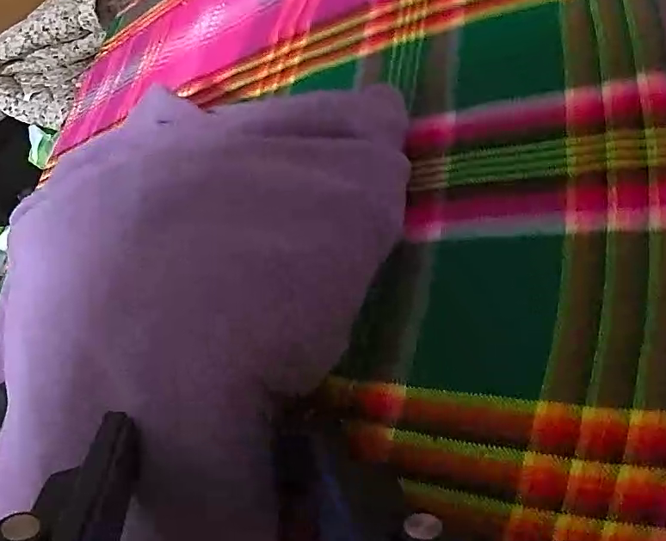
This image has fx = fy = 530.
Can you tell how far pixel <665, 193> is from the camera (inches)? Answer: around 3.8 inches
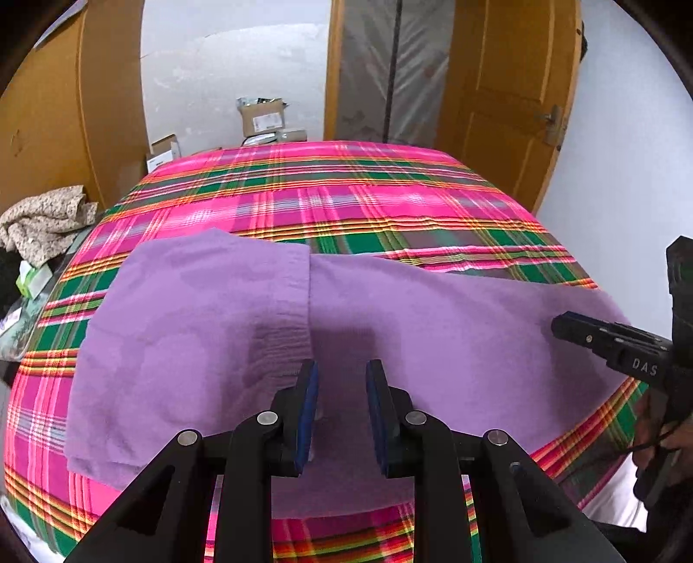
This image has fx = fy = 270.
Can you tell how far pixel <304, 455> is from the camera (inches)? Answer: around 2.9 inches
